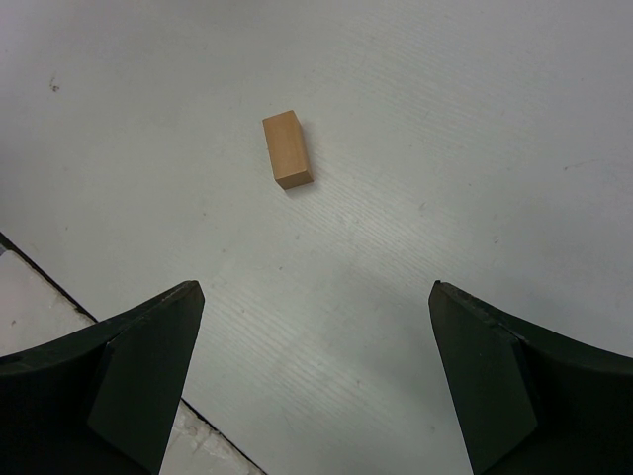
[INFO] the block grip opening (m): 0.027
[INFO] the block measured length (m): 0.054
